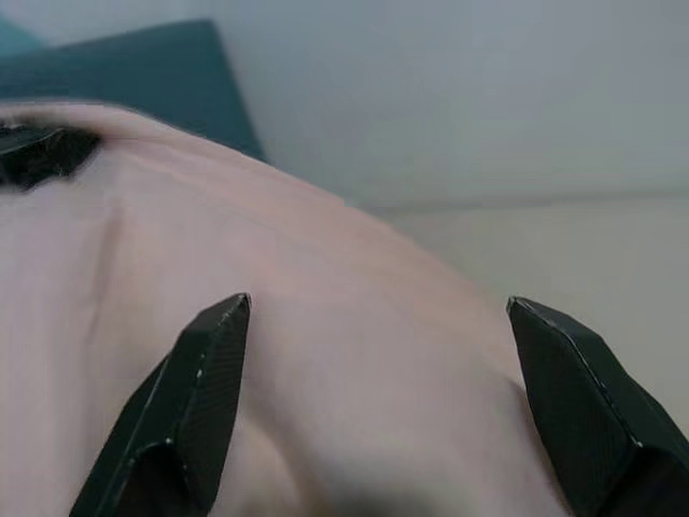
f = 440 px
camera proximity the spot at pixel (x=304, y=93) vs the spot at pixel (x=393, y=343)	the spot at pixel (x=393, y=343)
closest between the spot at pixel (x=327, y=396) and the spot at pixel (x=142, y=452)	the spot at pixel (x=142, y=452)
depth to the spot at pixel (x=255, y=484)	86 mm
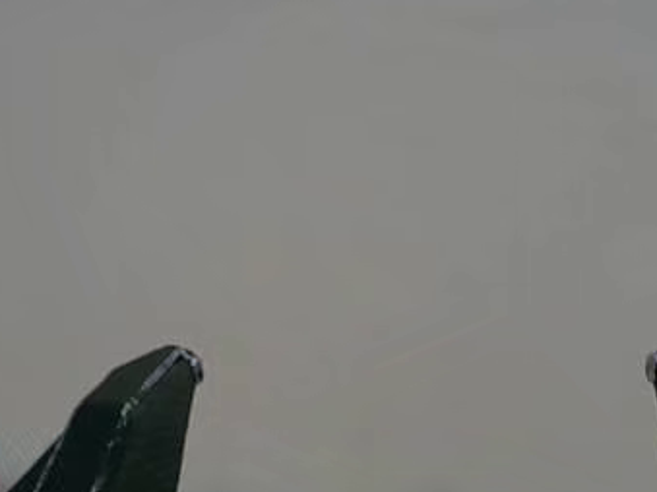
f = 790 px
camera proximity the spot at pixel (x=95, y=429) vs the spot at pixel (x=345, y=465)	the spot at pixel (x=95, y=429)
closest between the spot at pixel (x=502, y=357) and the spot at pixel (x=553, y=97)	the spot at pixel (x=502, y=357)
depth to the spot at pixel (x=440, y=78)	414 mm
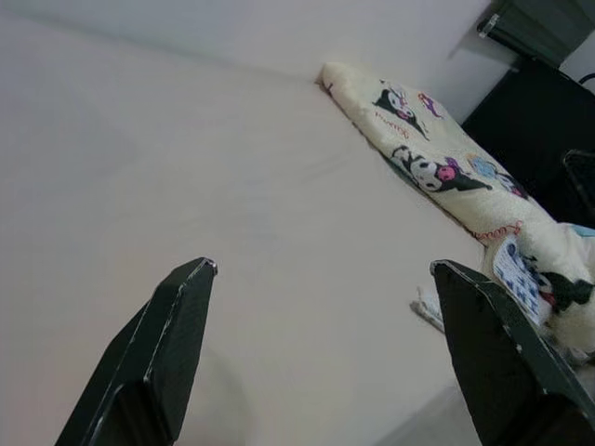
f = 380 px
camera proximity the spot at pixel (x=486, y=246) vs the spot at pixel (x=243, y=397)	the spot at pixel (x=243, y=397)
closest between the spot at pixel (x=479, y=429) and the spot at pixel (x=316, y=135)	the spot at pixel (x=479, y=429)
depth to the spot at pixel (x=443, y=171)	946 mm
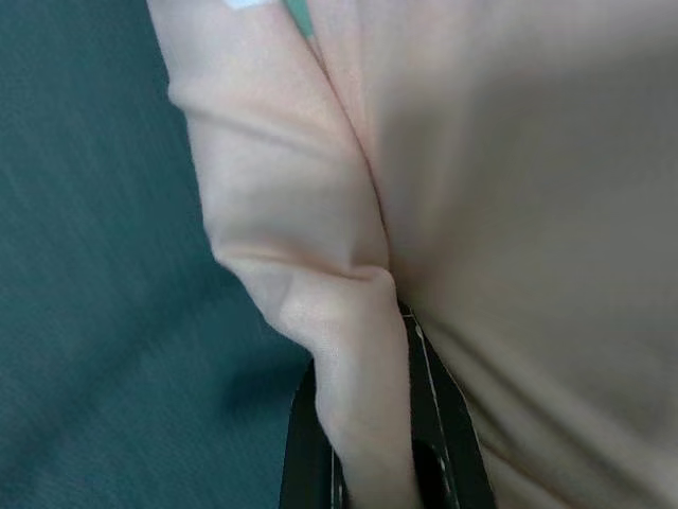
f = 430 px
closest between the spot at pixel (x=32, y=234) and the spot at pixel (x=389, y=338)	the spot at pixel (x=389, y=338)
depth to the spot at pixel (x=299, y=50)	79 mm
